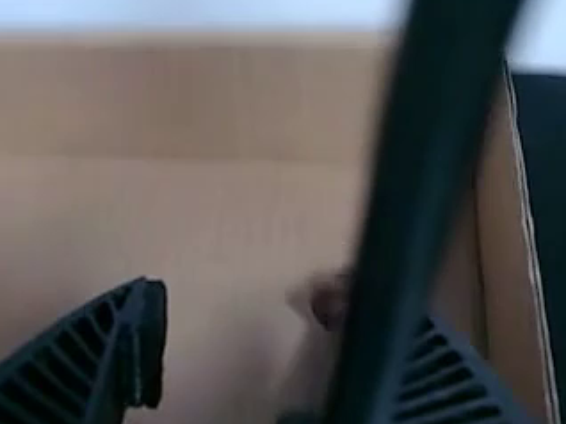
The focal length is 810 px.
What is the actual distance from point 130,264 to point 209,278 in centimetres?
2.1

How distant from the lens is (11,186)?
0.723 ft

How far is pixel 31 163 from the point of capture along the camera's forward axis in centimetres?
22.5

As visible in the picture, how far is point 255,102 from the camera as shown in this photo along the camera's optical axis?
8.04 inches

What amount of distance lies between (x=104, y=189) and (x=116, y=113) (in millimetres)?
22

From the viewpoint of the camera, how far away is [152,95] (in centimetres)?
20.5

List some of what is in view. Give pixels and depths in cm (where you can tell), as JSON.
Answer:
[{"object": "black cable", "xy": [449, 102]}, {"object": "cardboard box", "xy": [77, 209], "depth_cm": 21.5}]

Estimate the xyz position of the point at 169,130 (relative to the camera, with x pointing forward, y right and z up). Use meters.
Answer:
(0.214, -0.030, 0.022)

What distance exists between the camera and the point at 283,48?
191 mm

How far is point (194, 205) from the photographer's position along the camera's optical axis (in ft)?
0.699

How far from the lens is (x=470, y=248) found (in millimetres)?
200

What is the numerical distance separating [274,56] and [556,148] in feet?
0.280

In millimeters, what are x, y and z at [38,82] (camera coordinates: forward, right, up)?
(205, -64, 34)

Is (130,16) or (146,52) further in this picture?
(130,16)

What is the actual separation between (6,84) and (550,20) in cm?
15.5

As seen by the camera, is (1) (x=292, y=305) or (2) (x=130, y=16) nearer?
(1) (x=292, y=305)

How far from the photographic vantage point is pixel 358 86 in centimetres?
19.8
